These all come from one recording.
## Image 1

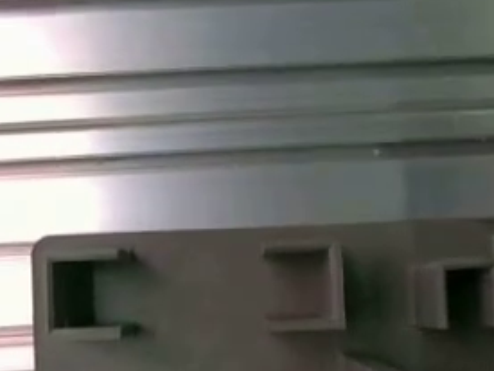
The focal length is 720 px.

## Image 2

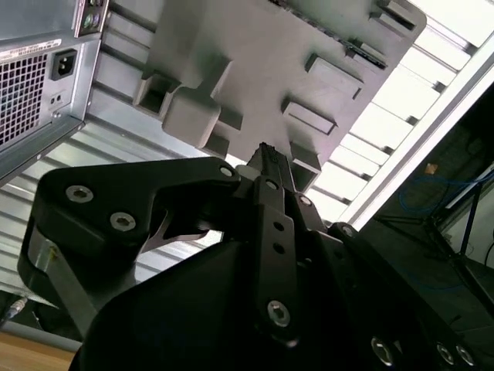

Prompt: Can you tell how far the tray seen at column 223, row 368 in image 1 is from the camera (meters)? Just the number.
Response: 0.324

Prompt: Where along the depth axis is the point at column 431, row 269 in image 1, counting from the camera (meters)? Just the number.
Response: 0.298

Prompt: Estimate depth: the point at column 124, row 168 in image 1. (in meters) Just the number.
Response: 0.345

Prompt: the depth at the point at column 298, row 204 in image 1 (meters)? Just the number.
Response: 0.342

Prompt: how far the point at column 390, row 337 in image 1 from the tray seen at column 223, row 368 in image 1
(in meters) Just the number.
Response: 0.080

